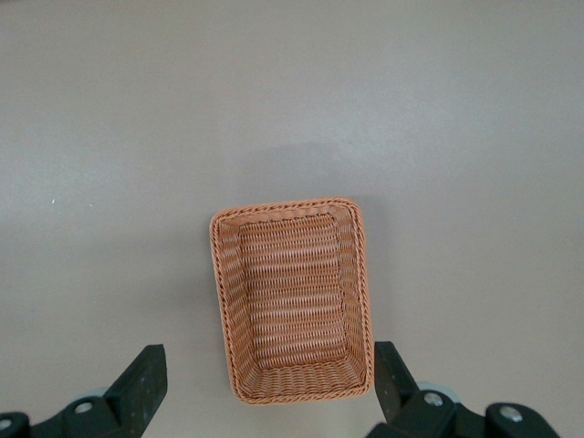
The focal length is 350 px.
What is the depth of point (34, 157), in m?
0.625
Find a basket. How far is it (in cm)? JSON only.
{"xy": [288, 259], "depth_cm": 62.4}
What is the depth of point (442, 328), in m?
0.629
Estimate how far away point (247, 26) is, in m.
0.581
